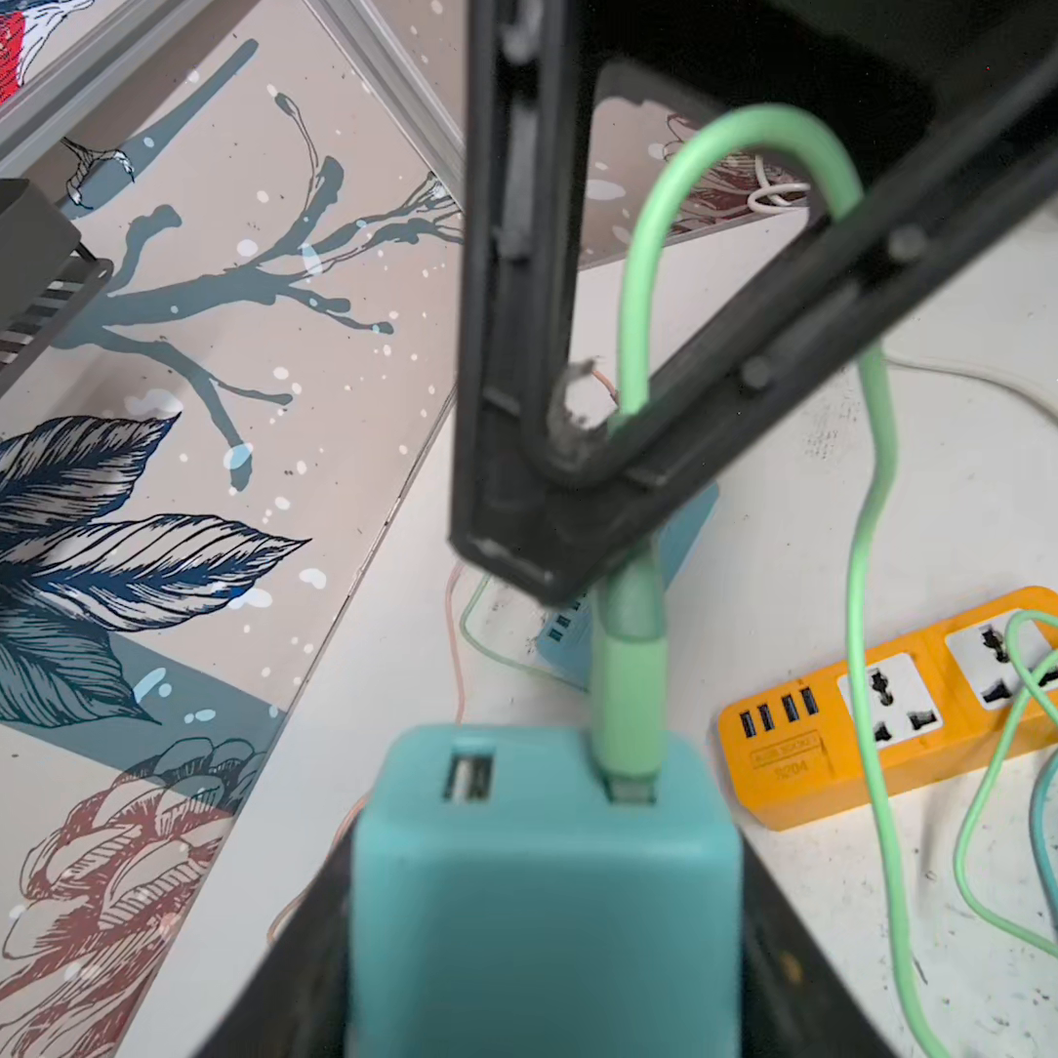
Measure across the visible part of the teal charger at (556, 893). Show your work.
Physical span ≈ 3.8 cm
Edges: (350, 891), (741, 895)
Span in the image = sqrt((741 - 350)^2 + (895 - 891)^2) = 391 px
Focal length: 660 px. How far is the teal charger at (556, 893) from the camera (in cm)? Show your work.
Depth = focal length * physical span / span in the image = 660 * 3.8 / 391 = 6.4 cm
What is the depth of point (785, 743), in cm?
30.8
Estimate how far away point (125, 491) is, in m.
0.548
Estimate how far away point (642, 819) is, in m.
0.066
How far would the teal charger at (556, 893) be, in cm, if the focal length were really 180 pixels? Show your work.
Depth = focal length * physical span / span in the image = 180 * 3.8 / 391 = 1.7 cm
